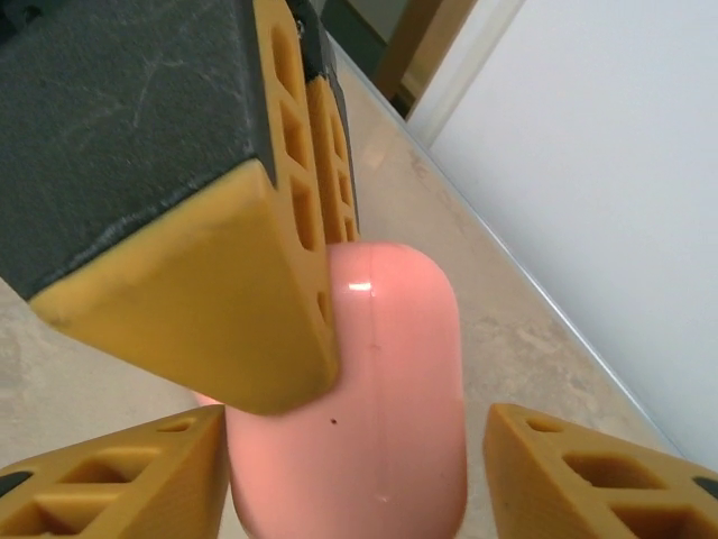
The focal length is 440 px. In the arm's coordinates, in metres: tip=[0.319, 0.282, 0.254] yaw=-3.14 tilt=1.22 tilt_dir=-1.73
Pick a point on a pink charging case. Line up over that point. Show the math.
Pink charging case: pixel (365, 463)
Going straight down, the gripper lands at: (359, 426)
Error right in the image ≈ -0.005 m
Error up in the image ≈ -0.013 m
Image right, in the arm's axes = (cos(yaw), sin(yaw)) = (cos(-3.14), sin(-3.14)) = (-1.000, -0.002)
Image up, in the arm's axes = (-sin(yaw), cos(yaw)) = (0.002, -1.000)
Move = error right * image right + error up * image up = -0.005 * (-1.000, -0.002) + (-0.013) * (0.002, -1.000) = (0.005, 0.013) m
Goal = tip + move = (0.319, 0.282) + (0.005, 0.013) = (0.324, 0.295) m
Distance to move = sqrt(0.005^2 + 0.013^2) = 0.014 m
Lined up before the move (within 0.02 m)? 0.014 < 0.02, so yes
